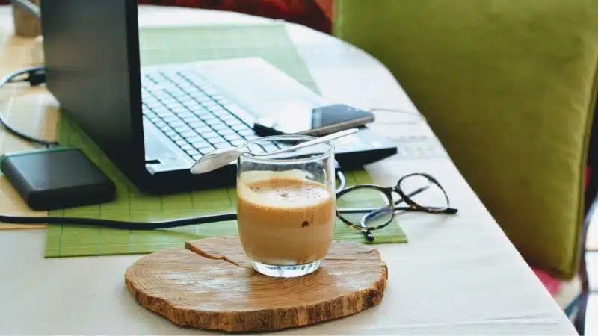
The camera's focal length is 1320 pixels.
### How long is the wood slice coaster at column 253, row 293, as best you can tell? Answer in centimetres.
17.0 centimetres

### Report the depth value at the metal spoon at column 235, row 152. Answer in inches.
35.4 inches

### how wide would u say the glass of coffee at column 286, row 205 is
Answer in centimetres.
6.4 centimetres

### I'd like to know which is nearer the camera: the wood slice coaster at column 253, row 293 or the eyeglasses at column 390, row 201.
the wood slice coaster

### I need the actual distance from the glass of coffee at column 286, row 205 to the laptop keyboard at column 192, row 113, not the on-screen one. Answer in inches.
12.1 inches

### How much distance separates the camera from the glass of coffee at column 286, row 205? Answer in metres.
0.865 metres

